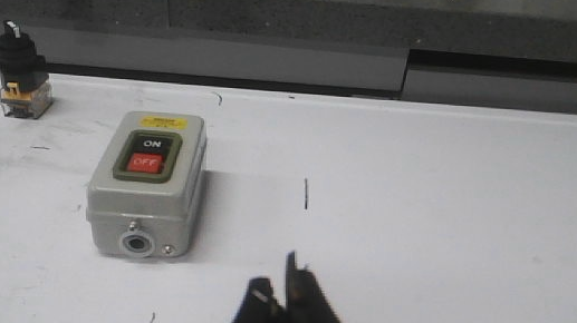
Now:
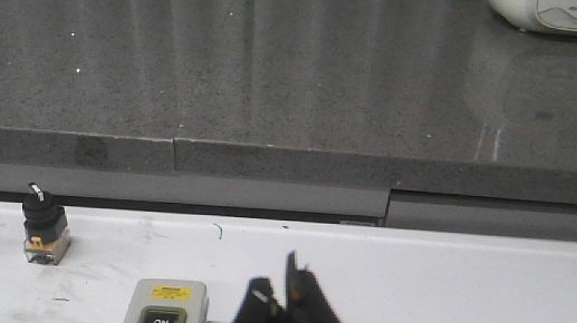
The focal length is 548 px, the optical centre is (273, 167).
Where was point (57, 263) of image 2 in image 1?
[37, 118]
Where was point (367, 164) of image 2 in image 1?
[385, 17]
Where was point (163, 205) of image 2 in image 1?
[156, 75]
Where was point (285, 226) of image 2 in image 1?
[291, 97]
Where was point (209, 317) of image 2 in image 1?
[206, 166]
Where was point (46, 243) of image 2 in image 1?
[24, 91]
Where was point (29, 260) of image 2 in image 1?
[6, 113]
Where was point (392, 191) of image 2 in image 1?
[411, 53]
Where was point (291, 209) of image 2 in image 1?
[298, 80]
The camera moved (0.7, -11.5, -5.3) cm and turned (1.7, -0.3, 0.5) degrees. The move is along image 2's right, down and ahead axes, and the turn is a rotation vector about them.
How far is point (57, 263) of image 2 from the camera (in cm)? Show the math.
Match in image 1: (37, 118)
Lens distortion: small
With the camera's turn undone = (37, 118) rotated by (-1.7, 0.3, -0.5) degrees = (41, 136)
Parallax in y = 136 - 263 = -127 px
Pixels from centre = 136 - 167 = -31 px
Depth = (focal length * move down - pixels from centre * move ahead) / parallax = (548 * (-11.5) - (-31) * (-5.3)) / (-127) = (-6302 - 164.3) / (-127) = -6466.3 / (-127) = 50.9 cm
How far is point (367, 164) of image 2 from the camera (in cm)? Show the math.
Match in image 1: (385, 17)
Lens distortion: small
With the camera's turn undone = (385, 17) rotated by (-1.7, 0.3, -0.5) degrees = (386, 33)
Parallax in y = 33 - 164 = -131 px
Pixels from centre = 33 - 167 = -134 px
Depth = (focal length * move down - pixels from centre * move ahead) / parallax = (548 * (-11.5) - (-134) * (-5.3)) / (-131) = (-6302 - 710.2) / (-131) = -7012.2 / (-131) = 53.5 cm
